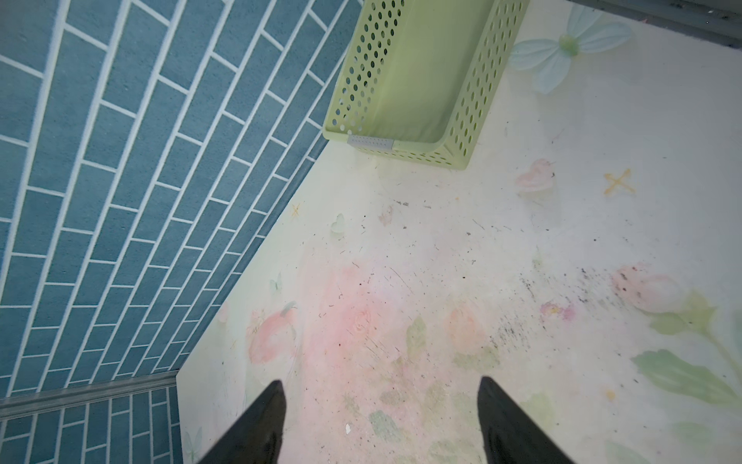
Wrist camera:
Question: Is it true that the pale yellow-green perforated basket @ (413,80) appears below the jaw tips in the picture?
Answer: No.

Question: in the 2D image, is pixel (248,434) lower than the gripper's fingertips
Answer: Yes.

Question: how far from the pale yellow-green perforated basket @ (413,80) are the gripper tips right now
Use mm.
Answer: 424 millimeters, roughly.

